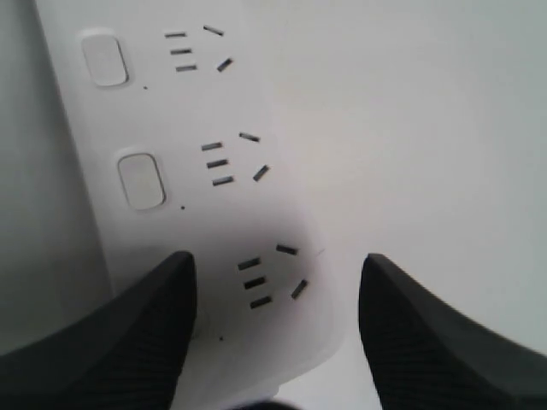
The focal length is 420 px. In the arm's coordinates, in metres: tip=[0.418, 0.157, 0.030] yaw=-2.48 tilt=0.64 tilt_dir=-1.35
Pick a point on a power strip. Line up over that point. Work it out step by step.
Power strip: pixel (179, 147)
Spot straight below the gripper: (256, 301)
Error right in the image ~ -0.028 m
Error up in the image ~ 0.051 m
Image right, in the arm's axes = (cos(yaw), sin(yaw)) = (cos(-2.48), sin(-2.48)) = (-0.789, -0.614)
Image up, in the arm's axes = (-sin(yaw), cos(yaw)) = (0.614, -0.789)
Move = error right * image right + error up * image up = -0.028 * (-0.789, -0.614) + 0.051 * (0.614, -0.789) = (0.053, -0.023) m
Goal = tip + move = (0.418, 0.157) + (0.053, -0.023) = (0.471, 0.134) m
Distance to move = sqrt(0.053**2 + (-0.023)**2) = 0.058 m
Lined up to begin with (within 0.02 m)? 0.058 >= 0.02, so no
